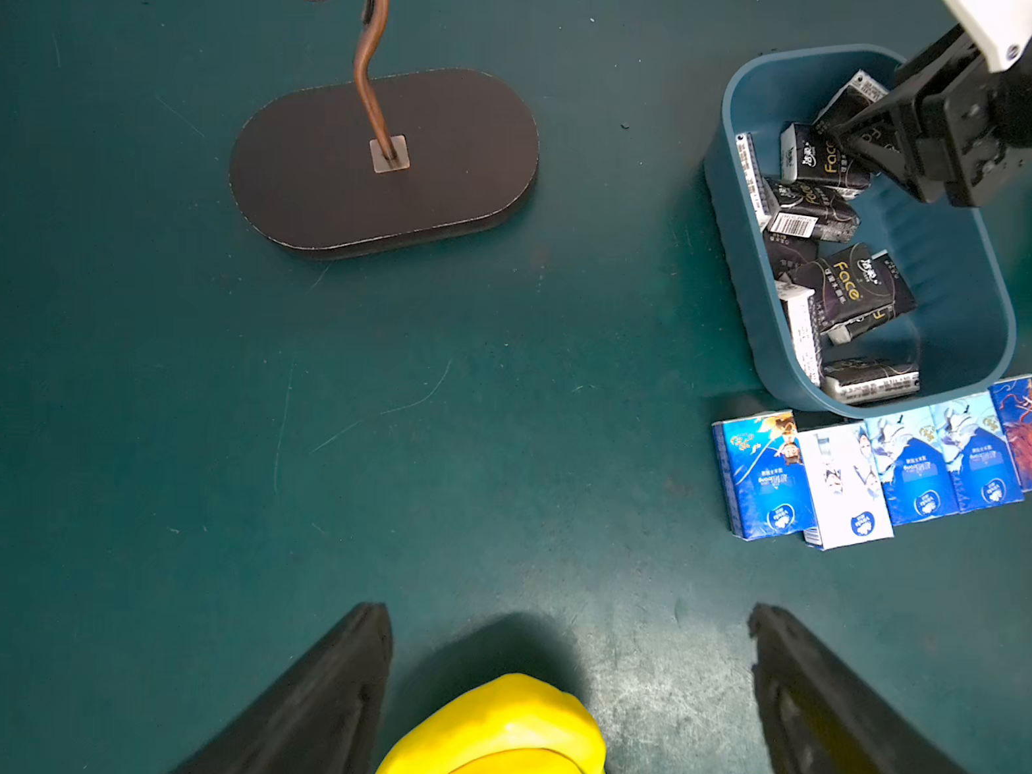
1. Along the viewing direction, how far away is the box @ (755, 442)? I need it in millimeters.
297 millimeters
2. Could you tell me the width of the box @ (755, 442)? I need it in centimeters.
5.4 centimeters
